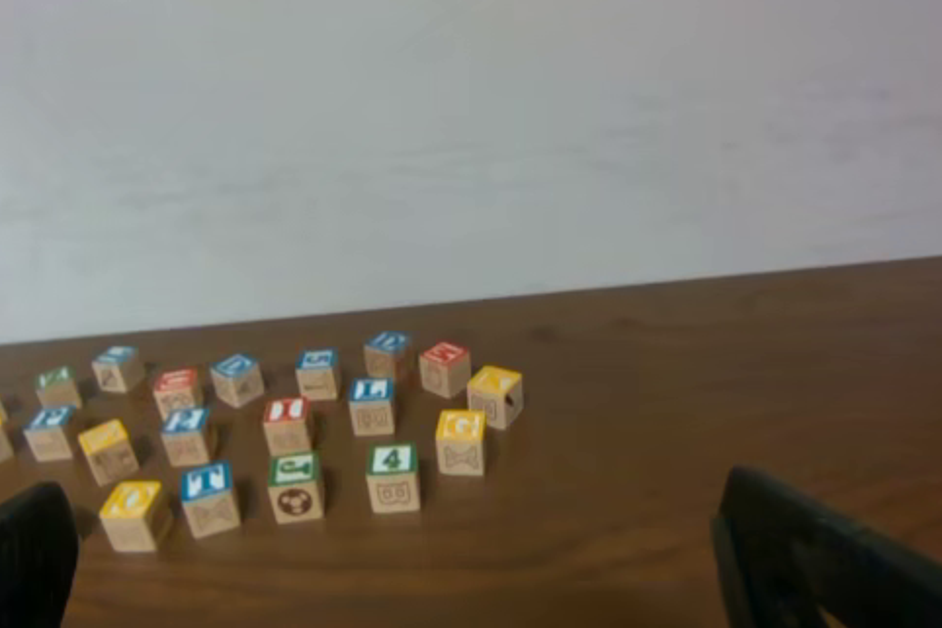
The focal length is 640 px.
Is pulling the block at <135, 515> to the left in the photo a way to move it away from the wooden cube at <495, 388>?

yes

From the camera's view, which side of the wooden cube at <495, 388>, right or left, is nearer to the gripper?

left

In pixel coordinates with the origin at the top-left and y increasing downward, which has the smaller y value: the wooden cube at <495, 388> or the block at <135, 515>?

the wooden cube

